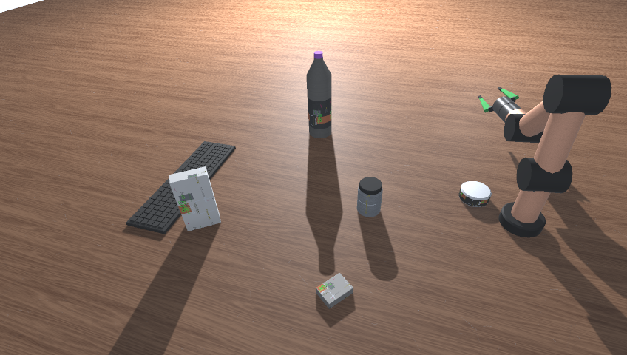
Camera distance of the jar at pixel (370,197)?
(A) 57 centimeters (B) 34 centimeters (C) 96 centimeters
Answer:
(C)
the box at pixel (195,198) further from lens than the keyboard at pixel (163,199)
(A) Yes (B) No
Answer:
(B)
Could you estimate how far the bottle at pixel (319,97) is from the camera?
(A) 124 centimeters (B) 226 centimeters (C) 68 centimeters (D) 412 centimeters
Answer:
(A)
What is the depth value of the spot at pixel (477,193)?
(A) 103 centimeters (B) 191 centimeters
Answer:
(A)
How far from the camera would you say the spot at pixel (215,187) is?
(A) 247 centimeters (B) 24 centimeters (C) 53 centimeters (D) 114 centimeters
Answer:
(D)
